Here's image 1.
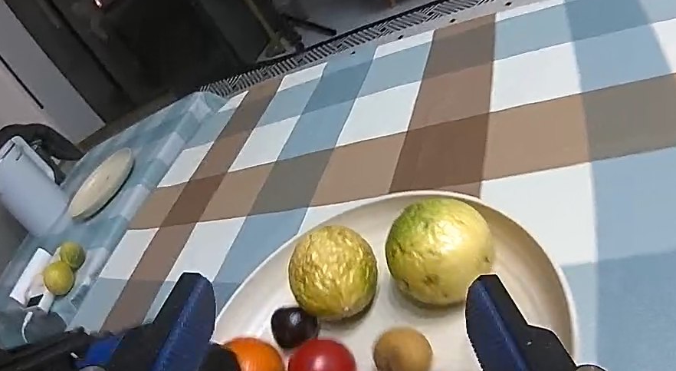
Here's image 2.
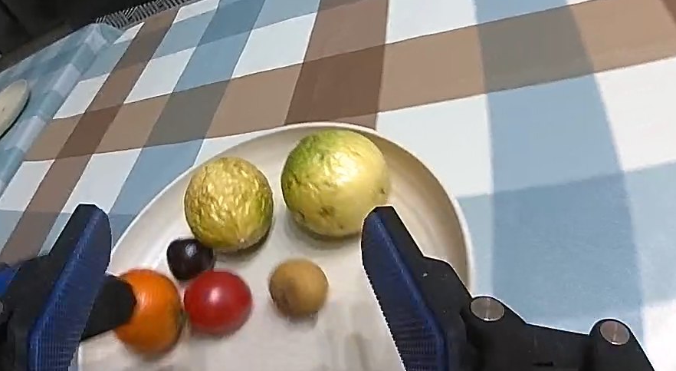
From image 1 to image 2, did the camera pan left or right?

right

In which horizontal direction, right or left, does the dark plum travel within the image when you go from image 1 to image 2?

left

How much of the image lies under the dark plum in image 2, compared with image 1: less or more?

more

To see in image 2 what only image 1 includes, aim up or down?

up

